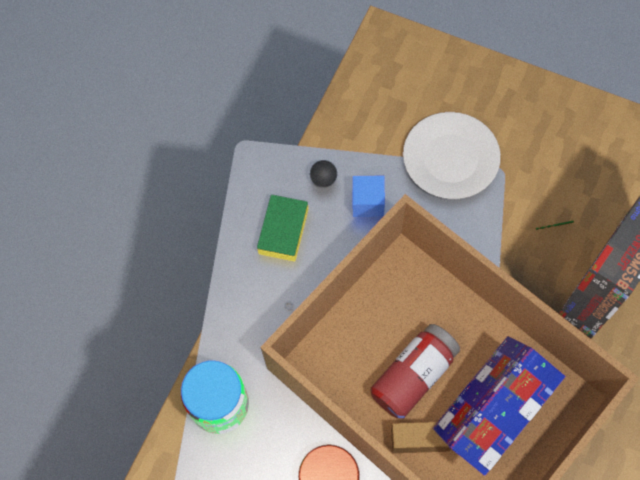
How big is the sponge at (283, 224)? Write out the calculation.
True size ~ 9.5 cm
Edges: (275, 257), (290, 198)
Apparent size = sqrt((290 - 275)**2 + (257 - 198)**2) = 61 px
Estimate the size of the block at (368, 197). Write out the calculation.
True size ~ 6.2 cm
Edges: (368, 176), (368, 216)
Apparent size = 216 - 176 = 40 px
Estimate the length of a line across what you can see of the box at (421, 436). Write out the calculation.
True size ~ 6.4 cm
Edges: (392, 438), (439, 436)
Apparent size = sqrt((439 - 392)**2 + (438 - 436)**2) = 47 px
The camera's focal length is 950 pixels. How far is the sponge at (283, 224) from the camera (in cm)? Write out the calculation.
Distance = focal length * true size / apparent size = 950 * 9.5 / 61 = 148.0 cm
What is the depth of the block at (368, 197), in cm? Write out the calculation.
Distance = focal length * true size / apparent size = 950 * 6.2 / 40 = 147.2 cm
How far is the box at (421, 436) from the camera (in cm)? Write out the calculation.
Distance = focal length * true size / apparent size = 950 * 6.4 / 47 = 129.4 cm
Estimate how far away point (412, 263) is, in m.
1.44
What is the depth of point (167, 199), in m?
2.43
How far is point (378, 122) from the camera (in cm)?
152.9
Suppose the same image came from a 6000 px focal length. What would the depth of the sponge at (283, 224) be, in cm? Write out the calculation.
Distance = focal length * true size / apparent size = 6000 * 9.5 / 61 = 934.4 cm
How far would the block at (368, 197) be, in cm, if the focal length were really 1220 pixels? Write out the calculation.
Distance = focal length * true size / apparent size = 1220 * 6.2 / 40 = 189.1 cm
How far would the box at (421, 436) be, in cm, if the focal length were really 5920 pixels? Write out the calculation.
Distance = focal length * true size / apparent size = 5920 * 6.4 / 47 = 806.1 cm
